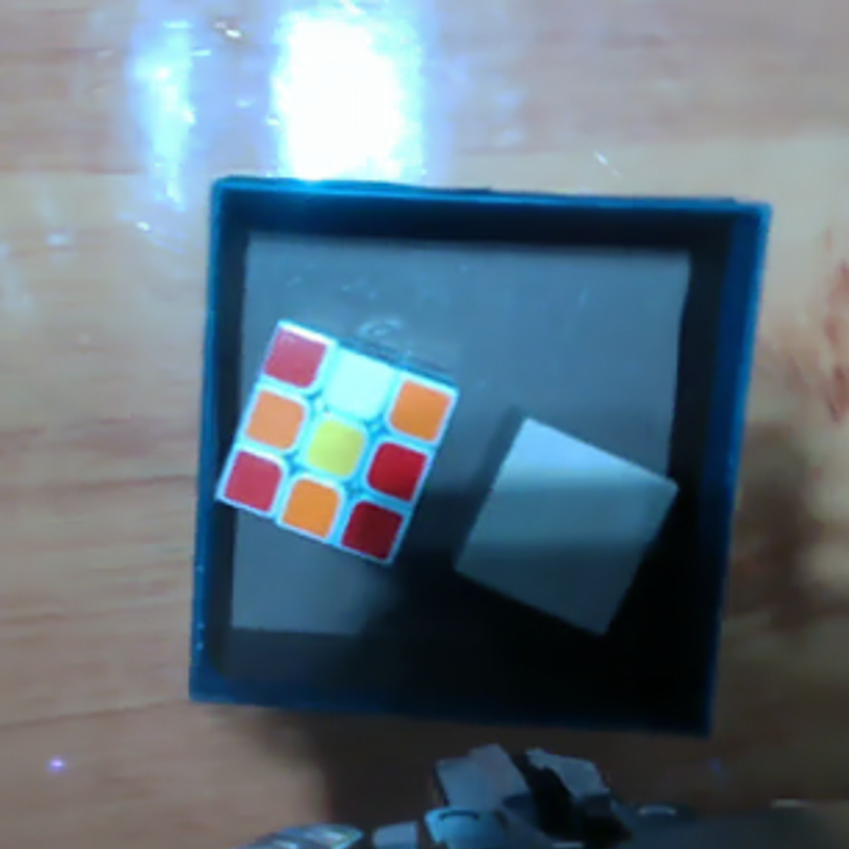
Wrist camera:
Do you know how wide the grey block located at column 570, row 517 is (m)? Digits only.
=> 0.047
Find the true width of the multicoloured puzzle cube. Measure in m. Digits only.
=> 0.055
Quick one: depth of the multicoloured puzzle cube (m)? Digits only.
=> 0.355
